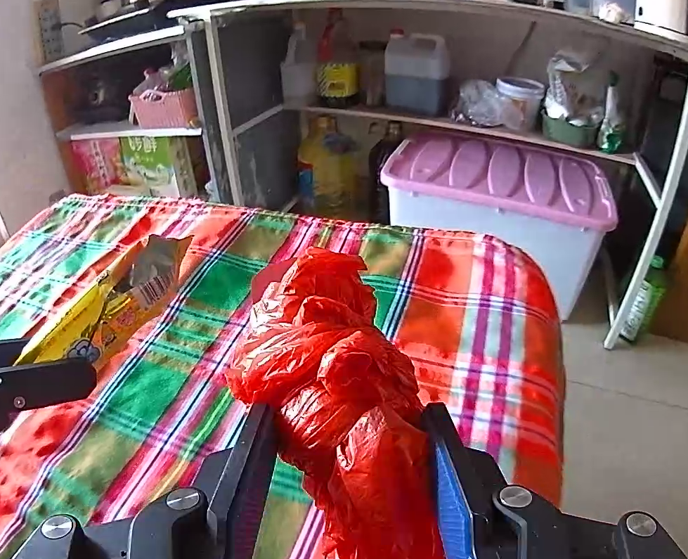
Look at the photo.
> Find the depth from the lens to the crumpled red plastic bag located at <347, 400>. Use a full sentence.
The camera sees the crumpled red plastic bag located at <347, 400> at a depth of 4.3 inches.
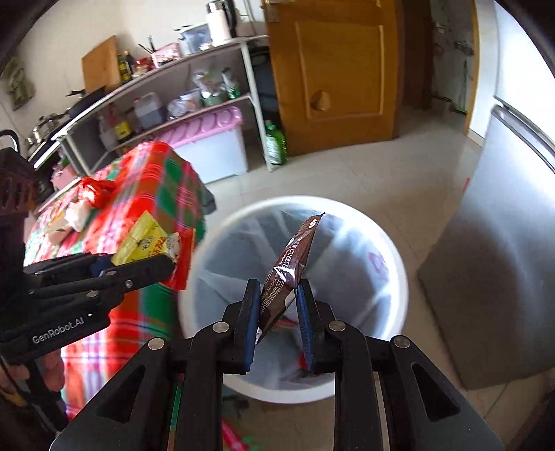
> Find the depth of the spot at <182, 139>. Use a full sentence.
The camera sees the spot at <182, 139> at a depth of 36.8 inches.
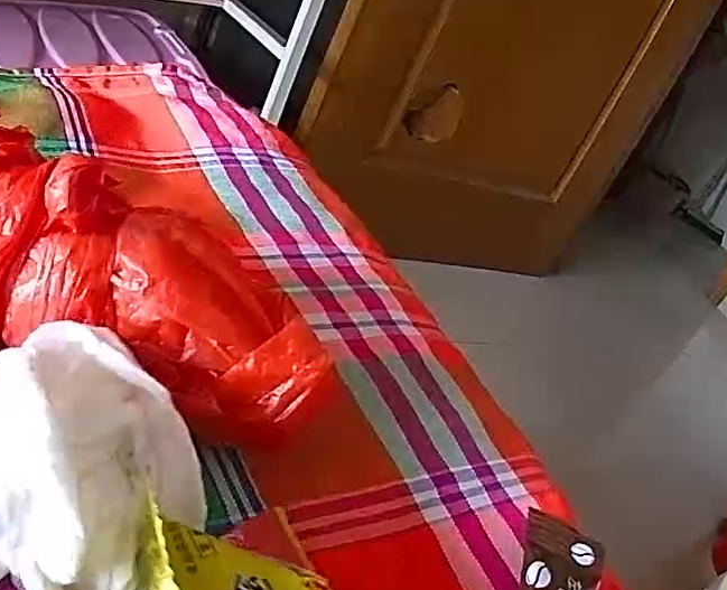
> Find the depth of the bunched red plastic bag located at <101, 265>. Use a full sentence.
The camera sees the bunched red plastic bag located at <101, 265> at a depth of 5.4 inches.
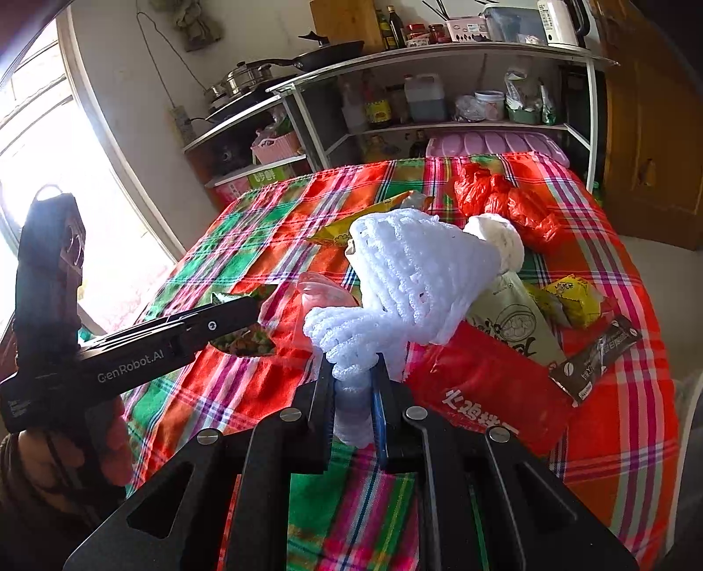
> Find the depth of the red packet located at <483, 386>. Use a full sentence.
The camera sees the red packet located at <483, 386> at a depth of 4.9 inches.
